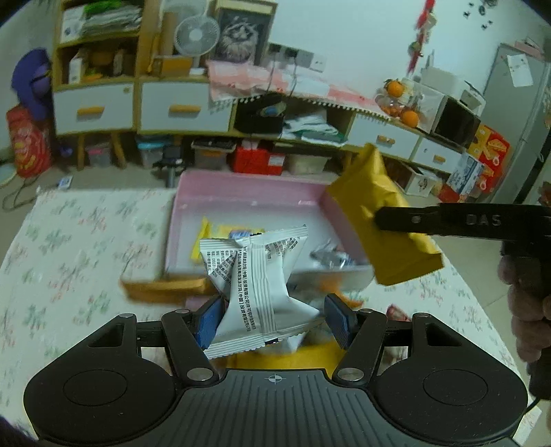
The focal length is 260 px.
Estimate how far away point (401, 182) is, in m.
1.446
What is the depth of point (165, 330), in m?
0.081
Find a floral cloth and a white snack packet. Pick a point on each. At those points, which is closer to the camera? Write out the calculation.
Floral cloth: pixel (68, 257), depth ≈ 25.2 cm
White snack packet: pixel (261, 314), depth ≈ 13.4 cm
Comparison: 13.4 < 25.2
Answer: white snack packet
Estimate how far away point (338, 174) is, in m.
1.332
